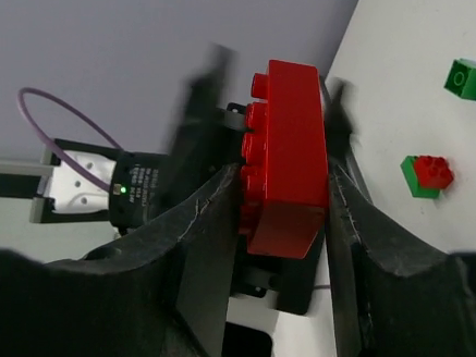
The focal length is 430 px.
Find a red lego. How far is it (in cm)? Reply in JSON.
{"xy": [285, 170], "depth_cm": 13.2}
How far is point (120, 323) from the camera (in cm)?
5.5
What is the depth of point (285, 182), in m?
0.13
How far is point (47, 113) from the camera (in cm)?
83.1
